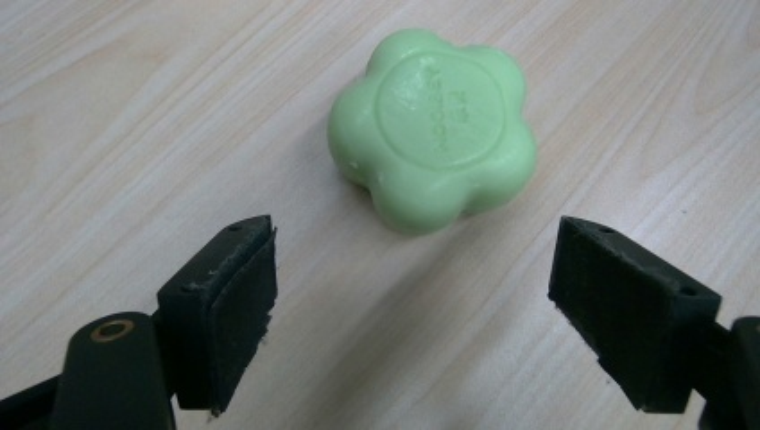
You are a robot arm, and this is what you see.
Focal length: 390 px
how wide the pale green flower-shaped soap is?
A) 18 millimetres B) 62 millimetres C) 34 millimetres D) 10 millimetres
B
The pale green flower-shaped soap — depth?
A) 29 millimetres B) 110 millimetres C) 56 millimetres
B
